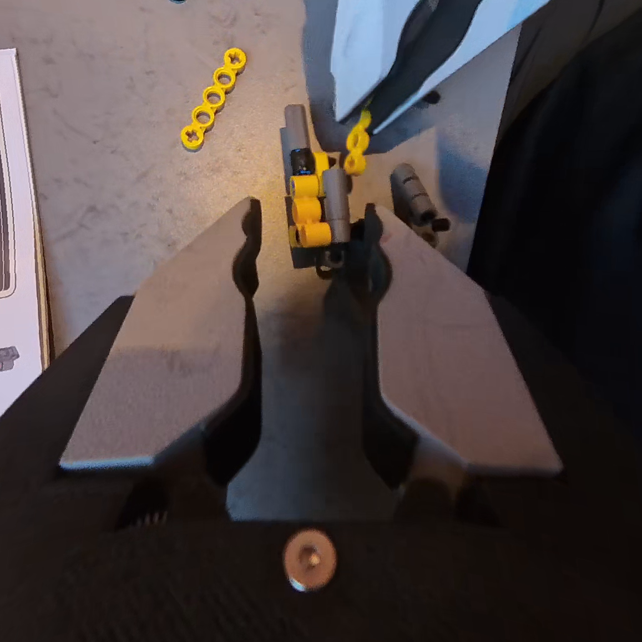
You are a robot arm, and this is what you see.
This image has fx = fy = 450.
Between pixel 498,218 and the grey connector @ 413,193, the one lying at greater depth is pixel 498,218.
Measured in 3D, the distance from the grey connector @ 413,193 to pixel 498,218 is 12.3 cm.
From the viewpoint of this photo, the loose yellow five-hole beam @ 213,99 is 14.7 cm away.
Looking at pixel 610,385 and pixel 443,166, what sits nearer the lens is pixel 443,166.
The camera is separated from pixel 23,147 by 13.6 cm.
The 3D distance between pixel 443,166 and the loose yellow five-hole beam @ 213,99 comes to 9.0 cm.
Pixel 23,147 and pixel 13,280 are 4.3 cm apart.
